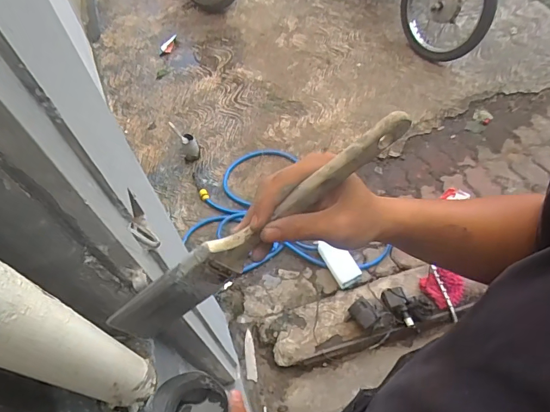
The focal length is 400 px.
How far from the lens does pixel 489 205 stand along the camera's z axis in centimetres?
41.0

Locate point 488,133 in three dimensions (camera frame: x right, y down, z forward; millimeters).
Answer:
(1030, -346, 1980)

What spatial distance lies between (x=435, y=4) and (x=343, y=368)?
1.79 metres

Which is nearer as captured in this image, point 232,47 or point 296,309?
point 296,309

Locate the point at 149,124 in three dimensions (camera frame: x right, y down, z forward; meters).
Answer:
(-0.647, -0.418, 2.103)

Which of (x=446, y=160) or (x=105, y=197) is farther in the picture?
(x=446, y=160)

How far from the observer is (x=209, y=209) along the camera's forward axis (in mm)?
1816

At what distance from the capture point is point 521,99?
2102mm

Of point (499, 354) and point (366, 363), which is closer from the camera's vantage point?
point (499, 354)

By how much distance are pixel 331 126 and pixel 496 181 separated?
793 mm

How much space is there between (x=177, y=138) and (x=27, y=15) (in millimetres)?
1001

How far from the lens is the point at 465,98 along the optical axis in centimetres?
210.9

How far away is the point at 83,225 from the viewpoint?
41.7cm

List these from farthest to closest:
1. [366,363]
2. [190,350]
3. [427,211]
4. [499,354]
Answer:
[366,363], [190,350], [427,211], [499,354]

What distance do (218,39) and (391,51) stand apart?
100.8 centimetres

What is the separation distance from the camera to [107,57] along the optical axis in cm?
241.7

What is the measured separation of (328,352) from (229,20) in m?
2.06

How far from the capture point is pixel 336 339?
56.60 inches

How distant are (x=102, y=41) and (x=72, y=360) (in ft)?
8.32

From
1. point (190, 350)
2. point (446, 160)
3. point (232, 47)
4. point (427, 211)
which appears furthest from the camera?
point (232, 47)

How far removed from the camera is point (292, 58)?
2.33 m

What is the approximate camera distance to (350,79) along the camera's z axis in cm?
225.0

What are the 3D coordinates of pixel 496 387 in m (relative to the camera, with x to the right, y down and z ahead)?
(0.147, 0.120, 0.265)
